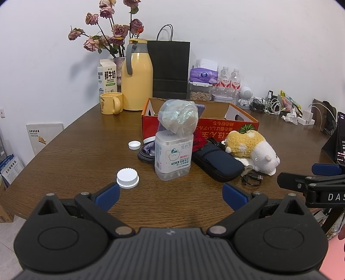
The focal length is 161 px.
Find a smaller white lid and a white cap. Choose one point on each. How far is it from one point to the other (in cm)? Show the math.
Smaller white lid: pixel (134, 145), depth ≈ 38.5 cm
White cap: pixel (127, 175), depth ≈ 26.8 cm
Offset in the image plane ≈ 5.4 cm
Depth offset = 38.5 - 26.8 = 11.7 cm
Distance = √(offset in the image plane² + depth offset²) = √(5.4² + 11.7²) = 12.9 cm
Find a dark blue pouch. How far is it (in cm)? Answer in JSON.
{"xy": [217, 161], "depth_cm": 30.7}
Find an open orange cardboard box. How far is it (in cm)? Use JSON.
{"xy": [241, 124], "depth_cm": 40.6}
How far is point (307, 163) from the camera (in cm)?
35.6
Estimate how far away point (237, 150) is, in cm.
33.3
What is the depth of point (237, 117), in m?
0.54
